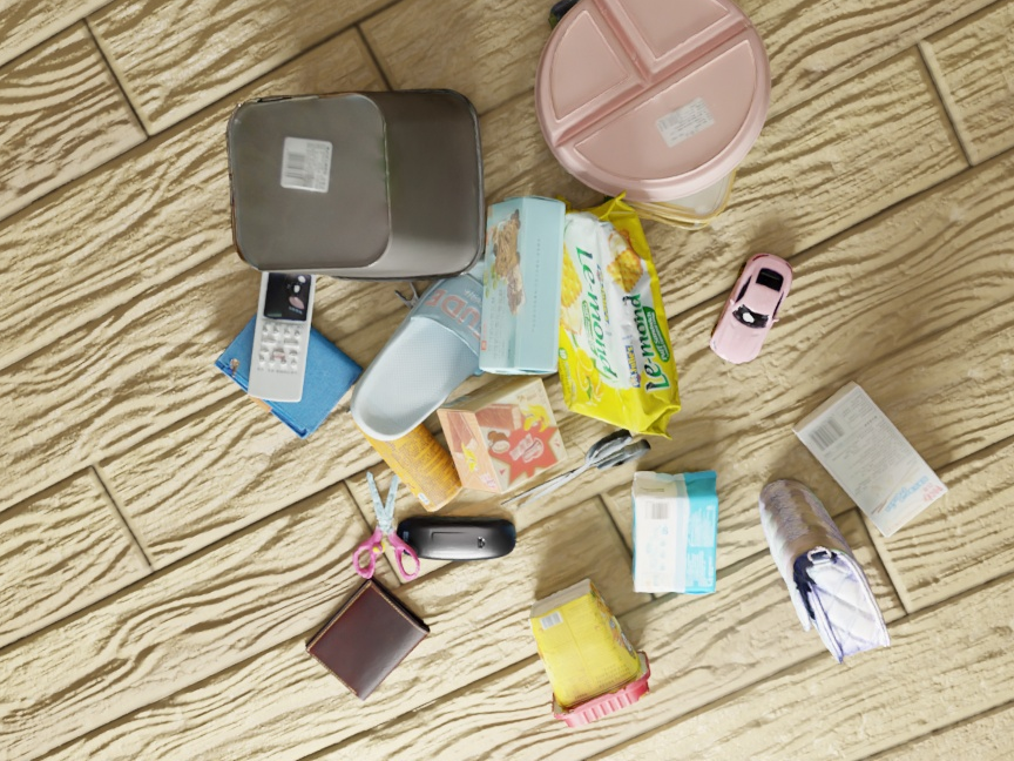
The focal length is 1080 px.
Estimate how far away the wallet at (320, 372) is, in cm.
117.9
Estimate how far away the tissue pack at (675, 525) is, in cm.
117.6
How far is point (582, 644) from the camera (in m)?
1.130
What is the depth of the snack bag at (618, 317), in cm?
109.4
